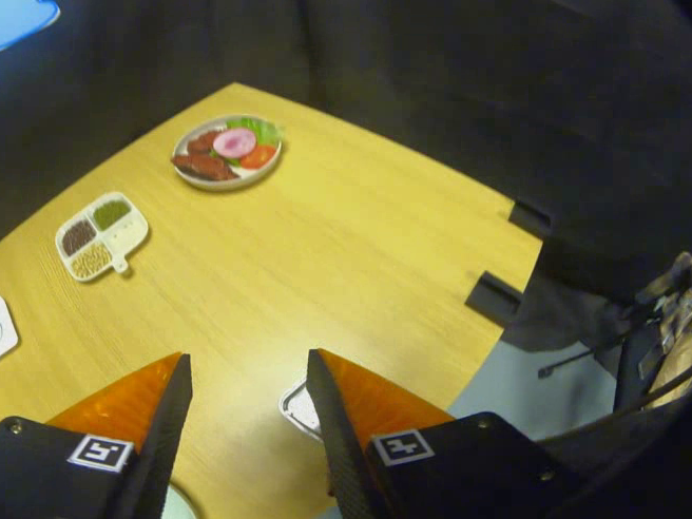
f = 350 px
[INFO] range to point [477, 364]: 15.7 inches
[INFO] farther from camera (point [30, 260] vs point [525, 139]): point [525, 139]
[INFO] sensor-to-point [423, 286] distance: 18.3 inches
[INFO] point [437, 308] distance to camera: 17.5 inches
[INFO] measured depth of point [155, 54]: 21.4 inches
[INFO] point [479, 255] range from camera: 19.7 inches
